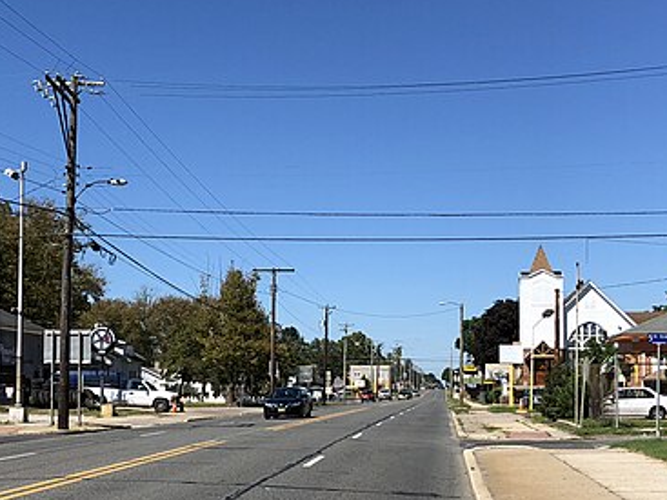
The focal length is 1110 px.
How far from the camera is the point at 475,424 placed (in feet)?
148

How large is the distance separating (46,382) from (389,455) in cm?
4452

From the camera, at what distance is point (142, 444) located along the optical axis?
26983 mm

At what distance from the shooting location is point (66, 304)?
127ft

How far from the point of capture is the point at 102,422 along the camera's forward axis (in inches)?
1759

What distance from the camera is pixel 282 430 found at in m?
36.4

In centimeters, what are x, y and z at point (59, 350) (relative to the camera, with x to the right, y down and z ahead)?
(-979, 357, 3905)

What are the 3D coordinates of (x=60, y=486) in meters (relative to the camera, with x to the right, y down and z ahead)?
(-4.01, 3.47, 15.98)

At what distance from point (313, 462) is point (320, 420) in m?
25.2

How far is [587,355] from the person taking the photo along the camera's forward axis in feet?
135

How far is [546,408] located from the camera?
48423 mm

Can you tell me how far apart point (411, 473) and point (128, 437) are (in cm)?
1362

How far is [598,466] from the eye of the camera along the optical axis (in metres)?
20.3

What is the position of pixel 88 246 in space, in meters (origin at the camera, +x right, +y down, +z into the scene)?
(-11.24, -0.15, 50.54)

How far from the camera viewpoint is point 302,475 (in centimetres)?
1887
